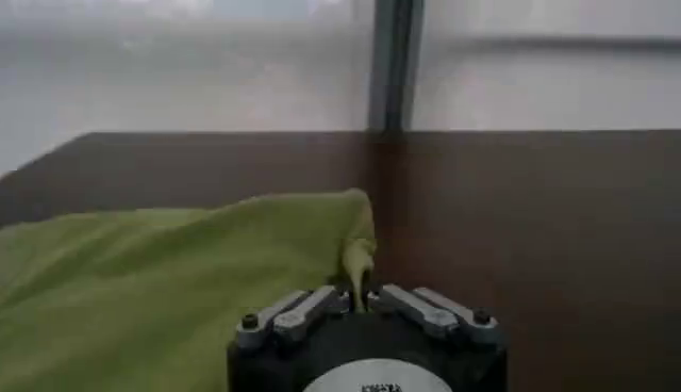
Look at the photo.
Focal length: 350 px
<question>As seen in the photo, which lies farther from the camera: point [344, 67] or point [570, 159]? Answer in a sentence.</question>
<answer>Of point [344, 67] and point [570, 159], the more remote from the camera is point [344, 67].</answer>
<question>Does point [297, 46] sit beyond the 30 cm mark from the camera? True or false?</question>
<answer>true</answer>
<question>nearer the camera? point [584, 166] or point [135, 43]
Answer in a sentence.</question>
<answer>For point [584, 166] versus point [135, 43], closer to the camera is point [584, 166].</answer>
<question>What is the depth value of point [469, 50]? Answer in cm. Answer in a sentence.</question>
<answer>The camera is separated from point [469, 50] by 72.3 cm.</answer>
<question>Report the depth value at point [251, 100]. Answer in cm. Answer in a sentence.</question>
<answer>The range from the camera to point [251, 100] is 72.0 cm.</answer>
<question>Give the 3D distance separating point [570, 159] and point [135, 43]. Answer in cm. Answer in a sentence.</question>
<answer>Point [570, 159] and point [135, 43] are 73.6 cm apart.</answer>
